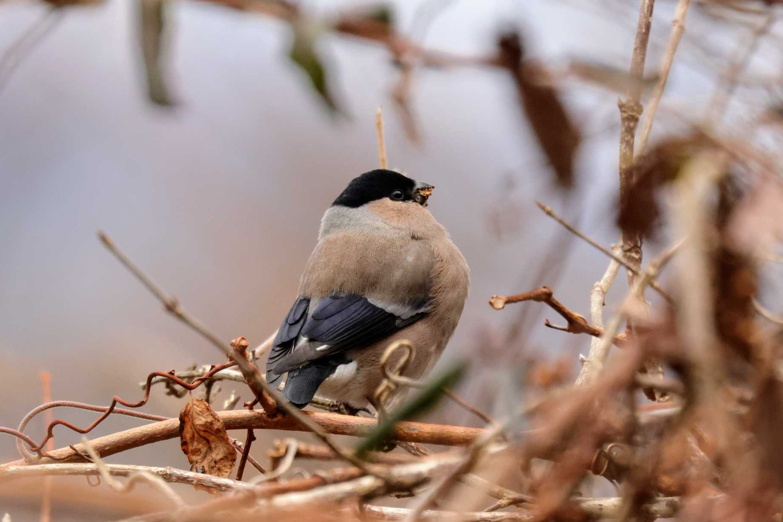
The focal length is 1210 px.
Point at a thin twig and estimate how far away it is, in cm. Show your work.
Pixel: (558, 307)
Opposite edges: (492, 296), (625, 340)
Apparent size = sqrt((625 - 492)**2 + (340 - 296)**2) = 140 px
Physical size ~ 7.5 cm
Depth = focal length * physical size / apparent size = 1210 * 7.5 / 140 = 64.8 cm
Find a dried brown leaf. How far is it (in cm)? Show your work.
Pixel: (542, 109)
Opposite edges: (505, 34), (572, 183)
Apparent size = sqrt((572 - 505)**2 + (183 - 34)**2) = 163 px
Physical size ~ 6.4 cm
Depth = focal length * physical size / apparent size = 1210 * 6.4 / 163 = 47.5 cm
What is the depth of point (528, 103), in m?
0.476
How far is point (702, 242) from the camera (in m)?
0.493
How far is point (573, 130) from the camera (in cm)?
47.9
